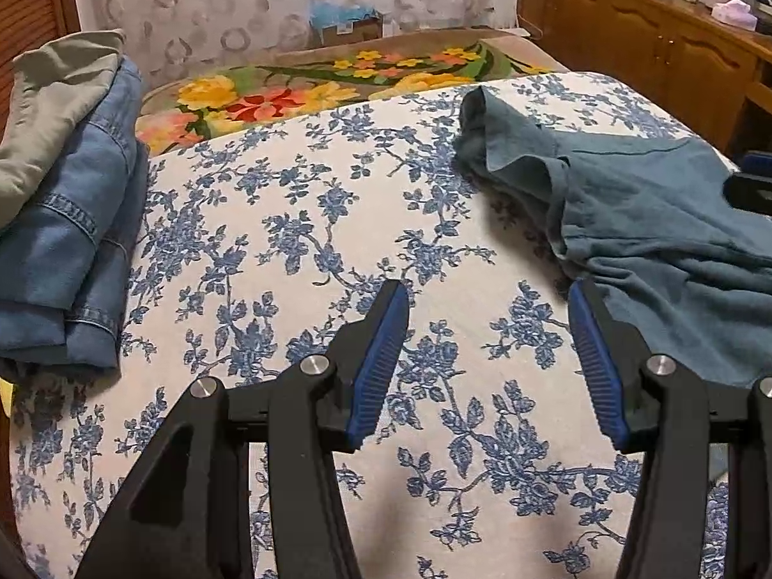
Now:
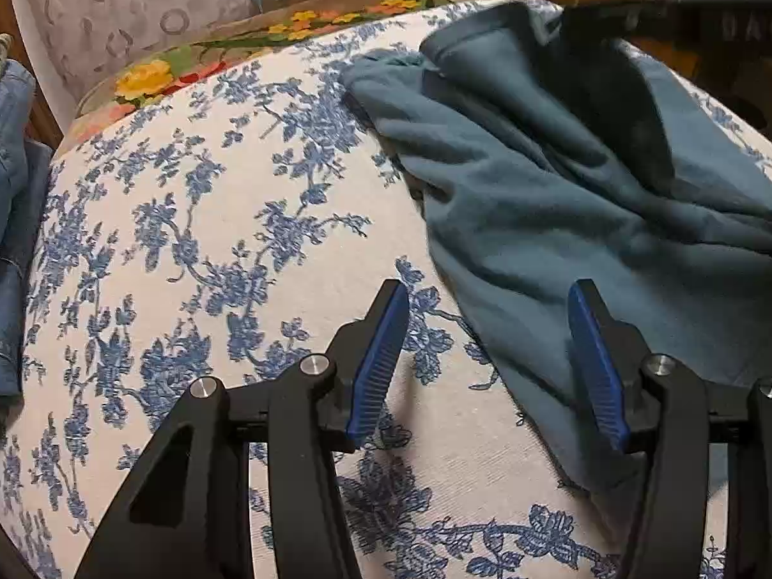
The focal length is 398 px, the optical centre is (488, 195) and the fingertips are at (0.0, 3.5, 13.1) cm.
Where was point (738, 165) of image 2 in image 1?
[761, 228]
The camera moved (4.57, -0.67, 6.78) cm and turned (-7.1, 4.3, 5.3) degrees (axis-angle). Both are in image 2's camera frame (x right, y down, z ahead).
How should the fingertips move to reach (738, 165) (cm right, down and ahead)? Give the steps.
Same point in image 1: (761, 228)
Lens distortion: too large to triangulate
Depth: about 21.6 cm
Right of the camera: about 15.9 cm
Down from the camera: about -2.0 cm
Offset = (right, down, depth) - fingertips = (15.9, -2.0, 21.6) - (0.0, 3.5, 13.1) = (15.9, -5.5, 8.5) cm
Is that point where the fingertips would close? no
